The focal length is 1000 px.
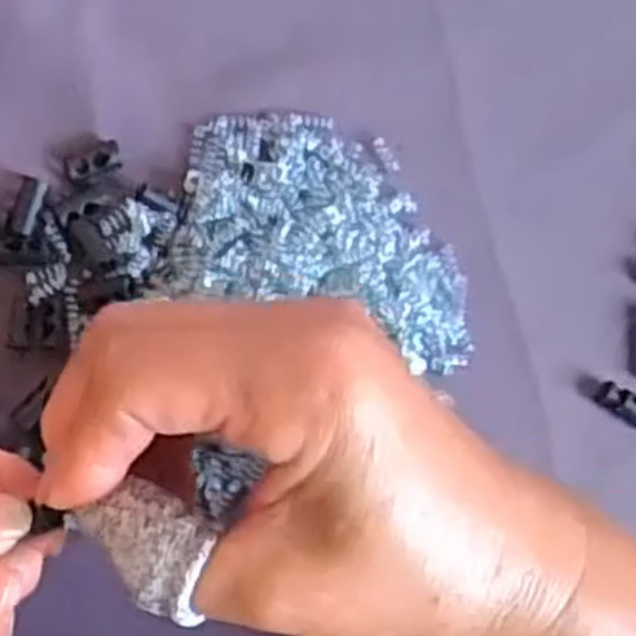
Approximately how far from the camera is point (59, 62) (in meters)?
0.328

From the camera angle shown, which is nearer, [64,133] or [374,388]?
[374,388]

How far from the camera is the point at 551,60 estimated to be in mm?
378

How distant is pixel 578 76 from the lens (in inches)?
14.94

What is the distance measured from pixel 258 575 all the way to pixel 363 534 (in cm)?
2.4

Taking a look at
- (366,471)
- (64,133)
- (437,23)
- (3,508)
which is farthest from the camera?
(437,23)

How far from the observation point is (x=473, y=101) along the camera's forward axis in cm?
36.8

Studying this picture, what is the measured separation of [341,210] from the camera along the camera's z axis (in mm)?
333

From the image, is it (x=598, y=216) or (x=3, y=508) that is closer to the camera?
(x=3, y=508)

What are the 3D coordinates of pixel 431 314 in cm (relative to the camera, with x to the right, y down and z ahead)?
(3.6, 0.0, 34.0)

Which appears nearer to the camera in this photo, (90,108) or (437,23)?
(90,108)

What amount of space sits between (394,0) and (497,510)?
201 mm

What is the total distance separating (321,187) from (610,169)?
0.109 m

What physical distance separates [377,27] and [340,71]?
21mm

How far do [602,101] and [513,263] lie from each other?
6.6cm

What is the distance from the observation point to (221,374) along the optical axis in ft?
0.669

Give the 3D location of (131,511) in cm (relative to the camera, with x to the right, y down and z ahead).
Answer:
(-4.2, 4.4, 22.2)

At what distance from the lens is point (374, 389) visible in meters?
0.208

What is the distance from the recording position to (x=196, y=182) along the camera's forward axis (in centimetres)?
32.7

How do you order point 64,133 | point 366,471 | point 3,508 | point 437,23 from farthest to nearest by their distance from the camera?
point 437,23
point 64,133
point 3,508
point 366,471

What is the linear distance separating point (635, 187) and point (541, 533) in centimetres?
18.4

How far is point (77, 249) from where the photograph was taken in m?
0.316

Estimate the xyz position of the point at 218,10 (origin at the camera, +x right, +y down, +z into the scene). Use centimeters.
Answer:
(-3.4, -10.1, 34.4)
